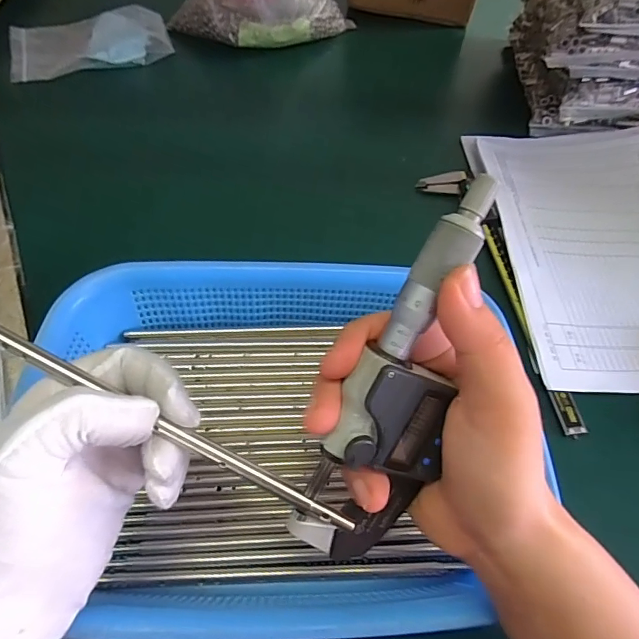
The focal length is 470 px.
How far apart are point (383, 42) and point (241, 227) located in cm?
34.8

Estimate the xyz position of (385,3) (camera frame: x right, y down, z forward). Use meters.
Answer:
(0.089, -0.423, 0.628)

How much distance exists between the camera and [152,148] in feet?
2.10

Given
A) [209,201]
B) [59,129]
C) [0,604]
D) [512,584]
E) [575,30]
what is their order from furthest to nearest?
[209,201] → [59,129] → [575,30] → [512,584] → [0,604]

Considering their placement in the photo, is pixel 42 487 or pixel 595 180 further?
pixel 595 180

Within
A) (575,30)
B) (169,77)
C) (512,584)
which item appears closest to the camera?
(512,584)

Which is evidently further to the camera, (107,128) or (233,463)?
(107,128)

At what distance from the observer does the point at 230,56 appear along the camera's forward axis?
2.060 feet

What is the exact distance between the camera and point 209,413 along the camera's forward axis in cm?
31.8

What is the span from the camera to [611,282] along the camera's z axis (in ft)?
1.37

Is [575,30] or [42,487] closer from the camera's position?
[42,487]

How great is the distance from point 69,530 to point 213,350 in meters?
0.17

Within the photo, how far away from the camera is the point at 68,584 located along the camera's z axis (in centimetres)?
17.7

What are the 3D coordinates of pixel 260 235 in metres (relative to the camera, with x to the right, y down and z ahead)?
(-0.101, -0.145, 0.805)

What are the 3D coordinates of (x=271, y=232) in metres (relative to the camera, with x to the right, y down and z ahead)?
(-0.082, -0.151, 0.811)

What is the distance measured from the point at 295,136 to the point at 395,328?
25.34 inches

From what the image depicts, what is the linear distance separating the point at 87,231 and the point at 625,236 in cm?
62.3

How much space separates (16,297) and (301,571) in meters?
0.30

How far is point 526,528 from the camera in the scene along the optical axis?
168 mm

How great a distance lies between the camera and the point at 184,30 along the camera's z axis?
582mm

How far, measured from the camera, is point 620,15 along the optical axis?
42.7 centimetres

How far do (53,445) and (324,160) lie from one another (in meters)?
0.70

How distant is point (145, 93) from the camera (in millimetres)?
595
